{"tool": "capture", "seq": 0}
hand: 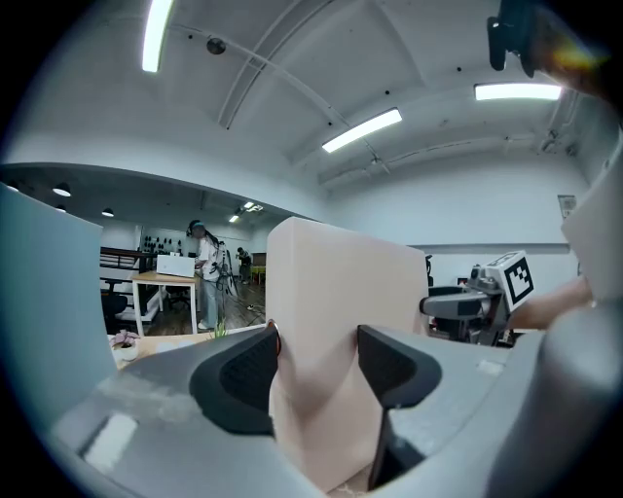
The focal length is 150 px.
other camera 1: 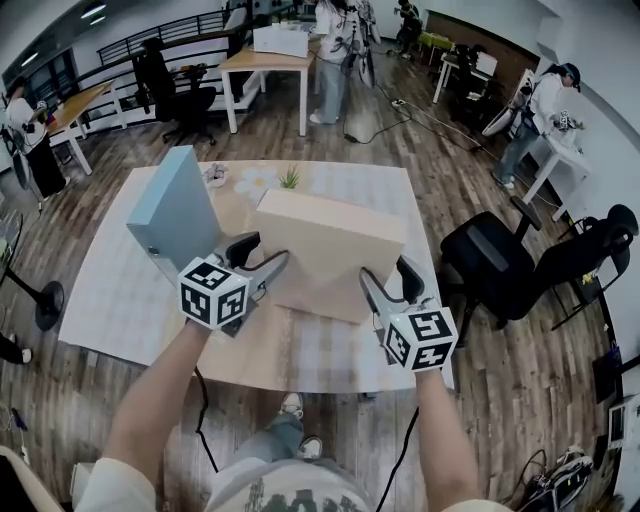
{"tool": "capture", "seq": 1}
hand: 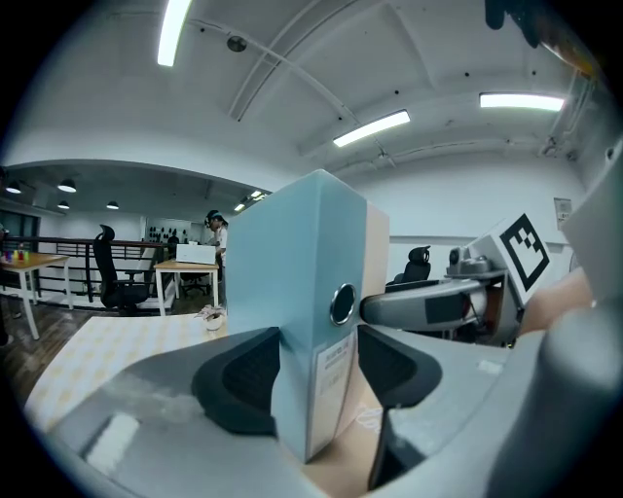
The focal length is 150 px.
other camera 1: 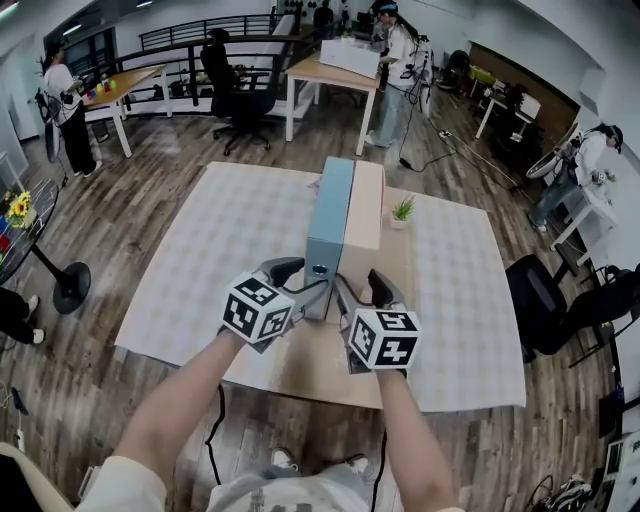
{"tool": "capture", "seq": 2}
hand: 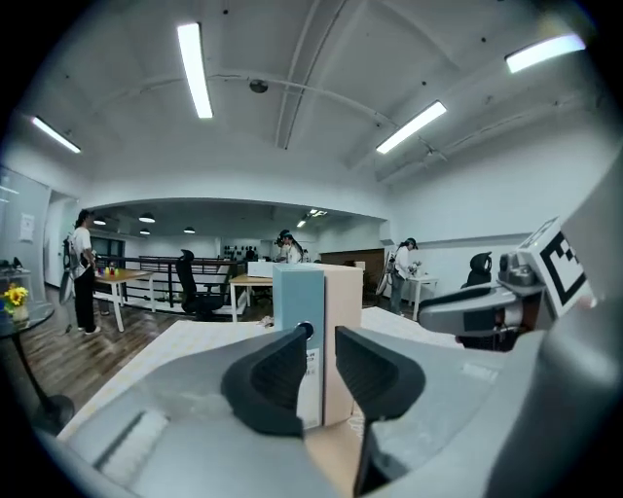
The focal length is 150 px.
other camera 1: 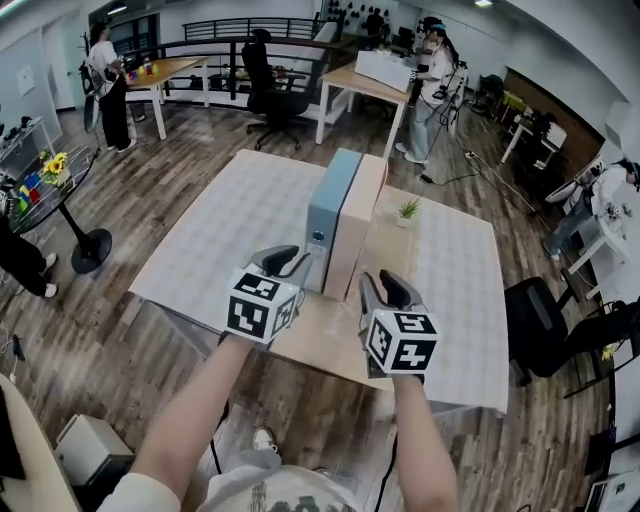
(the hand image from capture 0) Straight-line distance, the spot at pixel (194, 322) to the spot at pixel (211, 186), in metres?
Roughly 1.97 m.
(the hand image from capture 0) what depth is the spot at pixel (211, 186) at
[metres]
Roughly 1.91 m.
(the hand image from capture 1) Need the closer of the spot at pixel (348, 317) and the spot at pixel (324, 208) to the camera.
The spot at pixel (324, 208).
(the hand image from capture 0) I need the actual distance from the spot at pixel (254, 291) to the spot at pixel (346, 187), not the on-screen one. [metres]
Roughly 3.98 m.
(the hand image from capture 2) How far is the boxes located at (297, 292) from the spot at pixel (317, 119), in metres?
Roughly 2.92 m.
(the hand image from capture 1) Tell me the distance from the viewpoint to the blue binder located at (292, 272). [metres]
Roughly 0.09 m.
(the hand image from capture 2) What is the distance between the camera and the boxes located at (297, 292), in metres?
Roughly 0.17 m.
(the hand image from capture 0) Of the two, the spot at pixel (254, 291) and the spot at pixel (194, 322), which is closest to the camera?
The spot at pixel (194, 322).
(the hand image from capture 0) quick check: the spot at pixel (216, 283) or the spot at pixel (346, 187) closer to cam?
The spot at pixel (216, 283).
